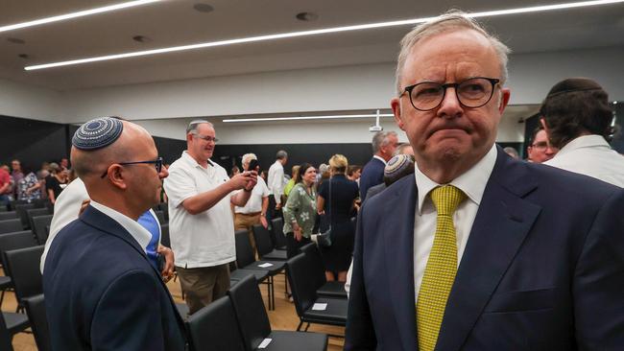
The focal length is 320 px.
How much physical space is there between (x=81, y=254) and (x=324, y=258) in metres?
2.88

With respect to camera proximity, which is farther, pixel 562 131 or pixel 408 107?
pixel 562 131

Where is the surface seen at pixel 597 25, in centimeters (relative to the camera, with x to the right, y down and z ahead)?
(390, -205, 443)

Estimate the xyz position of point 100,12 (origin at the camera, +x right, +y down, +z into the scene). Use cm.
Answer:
(-288, -222, 442)

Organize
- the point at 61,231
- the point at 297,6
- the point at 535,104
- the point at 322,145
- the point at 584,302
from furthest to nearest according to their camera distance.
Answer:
the point at 322,145 → the point at 535,104 → the point at 297,6 → the point at 61,231 → the point at 584,302

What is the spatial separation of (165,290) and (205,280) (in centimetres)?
126

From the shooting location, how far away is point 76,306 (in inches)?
35.6

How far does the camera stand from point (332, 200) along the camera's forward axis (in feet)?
11.8

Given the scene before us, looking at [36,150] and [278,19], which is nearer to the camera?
[278,19]

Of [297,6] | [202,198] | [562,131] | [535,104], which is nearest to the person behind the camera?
[562,131]

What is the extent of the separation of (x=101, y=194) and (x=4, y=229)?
4.36m

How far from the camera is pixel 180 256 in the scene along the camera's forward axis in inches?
86.7

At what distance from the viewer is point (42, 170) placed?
347 inches

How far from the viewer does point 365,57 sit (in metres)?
5.96

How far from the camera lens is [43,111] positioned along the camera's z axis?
8633 millimetres

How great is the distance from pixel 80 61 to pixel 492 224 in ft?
27.2

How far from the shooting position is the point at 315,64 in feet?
21.1

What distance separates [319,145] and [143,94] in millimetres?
6089

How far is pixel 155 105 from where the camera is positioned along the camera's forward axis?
797cm

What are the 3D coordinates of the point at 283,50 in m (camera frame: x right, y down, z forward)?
(-0.50, -2.23, 5.79)

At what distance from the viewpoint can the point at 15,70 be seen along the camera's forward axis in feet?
24.5

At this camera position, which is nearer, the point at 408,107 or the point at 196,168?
the point at 408,107

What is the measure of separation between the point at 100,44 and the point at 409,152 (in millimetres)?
5801
